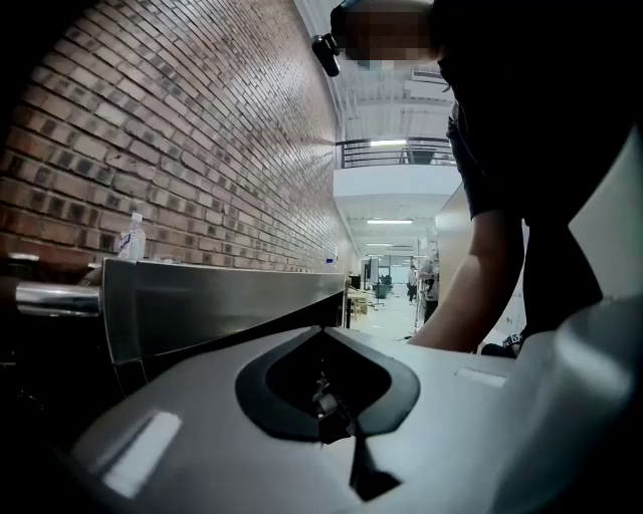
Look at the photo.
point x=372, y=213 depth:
3.41 metres
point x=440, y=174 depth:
2.14 metres
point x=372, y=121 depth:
3.41 metres
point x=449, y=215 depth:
1.20 metres
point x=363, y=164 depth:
2.85 metres
